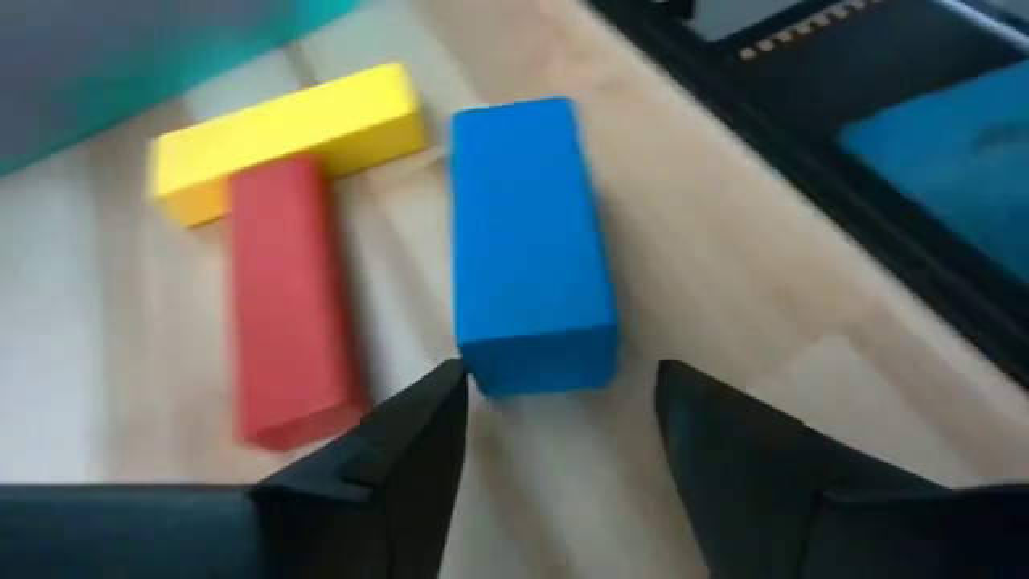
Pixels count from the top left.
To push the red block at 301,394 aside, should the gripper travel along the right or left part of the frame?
left
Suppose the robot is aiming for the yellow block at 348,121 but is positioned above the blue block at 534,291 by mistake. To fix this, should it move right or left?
left
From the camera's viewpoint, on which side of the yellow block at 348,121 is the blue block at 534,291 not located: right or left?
left
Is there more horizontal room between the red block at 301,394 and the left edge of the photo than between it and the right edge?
no
